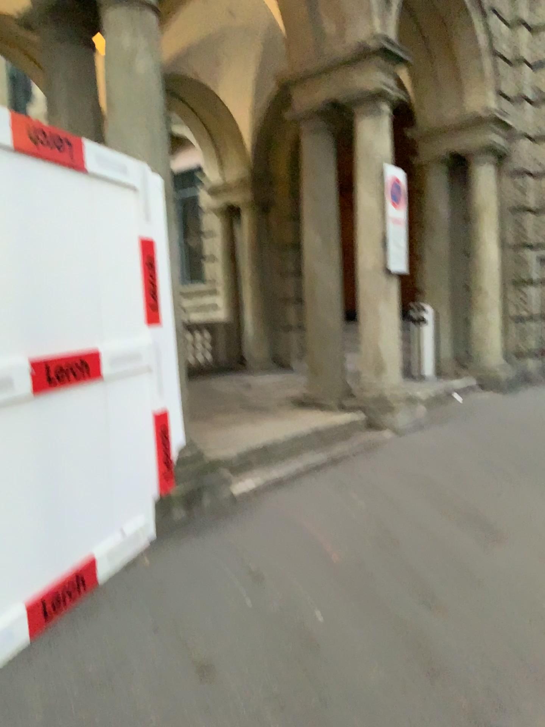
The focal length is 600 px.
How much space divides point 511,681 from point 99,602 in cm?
177

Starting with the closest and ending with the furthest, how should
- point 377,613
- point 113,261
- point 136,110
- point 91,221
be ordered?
point 377,613 → point 91,221 → point 113,261 → point 136,110

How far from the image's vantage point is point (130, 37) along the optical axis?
386 centimetres

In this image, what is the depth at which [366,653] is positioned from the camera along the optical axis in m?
2.32

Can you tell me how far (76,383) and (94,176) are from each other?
0.99 m

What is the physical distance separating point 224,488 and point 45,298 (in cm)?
198

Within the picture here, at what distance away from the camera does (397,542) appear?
11.2 ft

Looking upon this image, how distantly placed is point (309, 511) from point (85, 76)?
10.9 ft

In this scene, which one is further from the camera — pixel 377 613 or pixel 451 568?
pixel 451 568

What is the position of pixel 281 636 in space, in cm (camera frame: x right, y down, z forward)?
(4, 115, 246)

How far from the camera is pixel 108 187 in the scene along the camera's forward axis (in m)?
3.01

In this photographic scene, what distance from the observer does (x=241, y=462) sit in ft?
15.1

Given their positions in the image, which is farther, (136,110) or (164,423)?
(136,110)

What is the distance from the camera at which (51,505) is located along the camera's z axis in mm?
2588

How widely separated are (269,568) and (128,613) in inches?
29.9

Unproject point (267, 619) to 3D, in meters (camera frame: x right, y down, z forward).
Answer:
(-0.02, 1.14, 2.60)

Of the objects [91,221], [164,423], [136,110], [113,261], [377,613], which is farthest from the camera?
[136,110]

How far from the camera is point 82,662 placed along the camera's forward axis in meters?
2.33

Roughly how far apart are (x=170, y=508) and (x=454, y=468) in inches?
92.8

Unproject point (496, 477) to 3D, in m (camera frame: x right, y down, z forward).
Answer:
(1.71, 0.92, 4.57)

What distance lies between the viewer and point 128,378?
3189 mm

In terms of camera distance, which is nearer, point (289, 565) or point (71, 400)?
point (71, 400)

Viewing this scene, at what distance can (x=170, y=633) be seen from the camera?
8.25 ft
